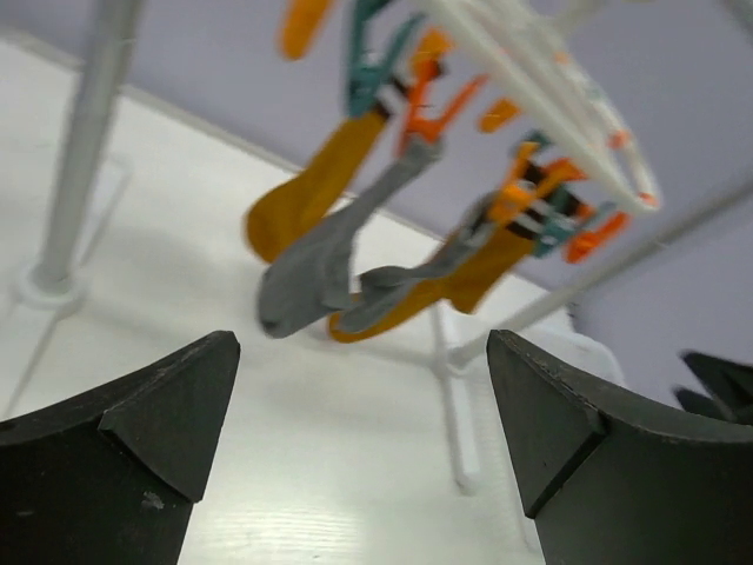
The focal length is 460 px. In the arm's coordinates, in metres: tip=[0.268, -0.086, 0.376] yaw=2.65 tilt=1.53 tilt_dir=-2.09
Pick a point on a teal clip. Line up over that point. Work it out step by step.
Teal clip: pixel (560, 228)
Going straight down, the gripper lands at: (138, 516)
Error right in the picture ≈ 0.173 m
Error up in the picture ≈ 0.154 m
Picture right, in the arm's axes = (cos(yaw), sin(yaw)) = (cos(2.65), sin(2.65)) = (-0.882, 0.472)
Picture up, in the arm's axes = (-sin(yaw), cos(yaw)) = (-0.472, -0.882)
Move = error right × picture right + error up × picture up = 0.173 × (-0.882, 0.472) + 0.154 × (-0.472, -0.882) = (-0.225, -0.054) m
New position = tip + move = (0.268, -0.086) + (-0.225, -0.054) = (0.043, -0.140) m
Distance to move = √((-0.225)² + (-0.054)²) = 0.231 m
Lined up to begin with (within 0.02 m)? 0.231 ≥ 0.02, so no
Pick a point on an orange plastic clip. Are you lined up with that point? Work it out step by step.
Orange plastic clip: pixel (304, 32)
Going straight down, the gripper lands at: (138, 516)
Error right in the picture ≈ -0.043 m (measured in the arm's xy plane; from this camera angle, the point appears right of the landing spot)
Error up in the picture ≈ 0.131 m
Picture right, in the arm's axes = (cos(yaw), sin(yaw)) = (cos(2.65), sin(2.65)) = (-0.882, 0.472)
Picture up, in the arm's axes = (-sin(yaw), cos(yaw)) = (-0.472, -0.882)
Move = error right × picture right + error up × picture up = -0.043 × (-0.882, 0.472) + 0.131 × (-0.472, -0.882) = (-0.024, -0.136) m
New position = tip + move = (0.268, -0.086) + (-0.024, -0.136) = (0.244, -0.222) m
Distance to move = √((-0.024)² + (-0.136)²) = 0.138 m
Lined up (within 0.02 m)? 0.138 ≥ 0.02, so no
